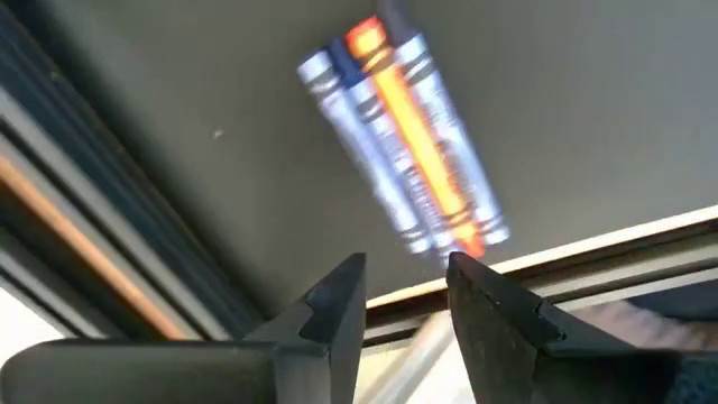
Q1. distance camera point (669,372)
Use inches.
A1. 1.3 inches.

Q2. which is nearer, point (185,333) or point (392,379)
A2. Point (392,379).

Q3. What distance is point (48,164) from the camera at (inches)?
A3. 4.8 inches.

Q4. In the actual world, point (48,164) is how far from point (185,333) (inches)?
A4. 3.5 inches.

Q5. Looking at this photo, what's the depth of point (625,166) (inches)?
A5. 5.0 inches.

